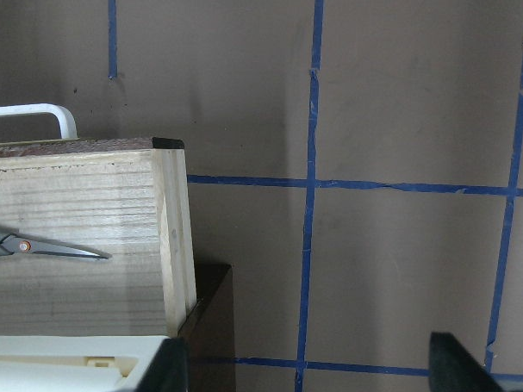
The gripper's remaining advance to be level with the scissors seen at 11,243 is 23.3 cm.
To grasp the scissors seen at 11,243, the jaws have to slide left.
